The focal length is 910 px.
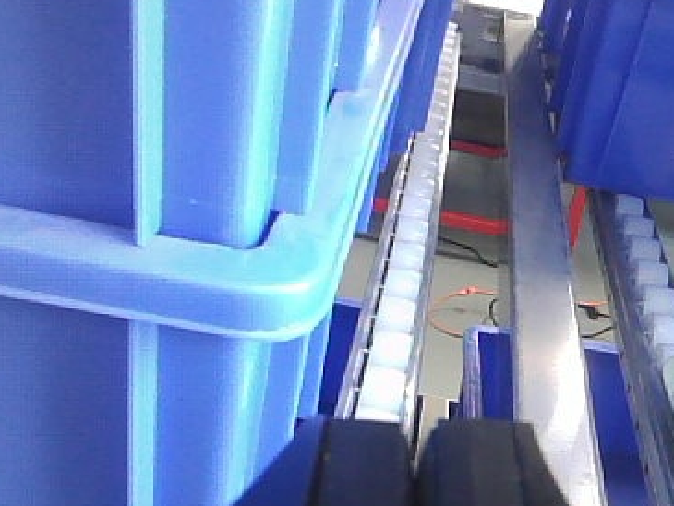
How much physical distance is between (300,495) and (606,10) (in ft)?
2.03

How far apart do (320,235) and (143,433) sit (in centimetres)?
7.8

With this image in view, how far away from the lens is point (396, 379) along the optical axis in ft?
1.61

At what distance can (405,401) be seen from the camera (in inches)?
18.95

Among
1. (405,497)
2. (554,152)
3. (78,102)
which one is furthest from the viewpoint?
(554,152)

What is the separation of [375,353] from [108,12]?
0.32m

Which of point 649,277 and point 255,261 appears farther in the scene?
point 649,277

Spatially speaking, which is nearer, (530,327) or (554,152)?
(530,327)

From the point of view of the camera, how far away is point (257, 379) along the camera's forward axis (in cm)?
26.6

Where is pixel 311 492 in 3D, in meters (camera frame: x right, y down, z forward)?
(-0.003, 0.025, 0.096)

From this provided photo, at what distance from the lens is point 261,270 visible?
9.32 inches

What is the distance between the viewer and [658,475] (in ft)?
1.45

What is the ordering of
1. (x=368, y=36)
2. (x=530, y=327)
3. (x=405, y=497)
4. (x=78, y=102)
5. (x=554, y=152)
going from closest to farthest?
(x=405, y=497), (x=78, y=102), (x=368, y=36), (x=530, y=327), (x=554, y=152)

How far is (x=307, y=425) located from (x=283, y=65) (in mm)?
158

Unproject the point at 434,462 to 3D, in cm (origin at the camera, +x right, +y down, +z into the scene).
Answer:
(1.1, 2.4, 10.1)

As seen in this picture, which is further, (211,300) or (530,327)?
(530,327)

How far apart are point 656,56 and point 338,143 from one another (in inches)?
16.92

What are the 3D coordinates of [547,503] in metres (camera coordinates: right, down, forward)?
(0.022, 0.027, 0.095)

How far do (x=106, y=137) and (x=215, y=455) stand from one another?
0.10 meters

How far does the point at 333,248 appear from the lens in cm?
25.6

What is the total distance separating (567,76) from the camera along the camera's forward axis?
29.23 inches

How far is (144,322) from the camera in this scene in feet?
0.80

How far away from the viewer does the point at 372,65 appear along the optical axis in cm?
39.3
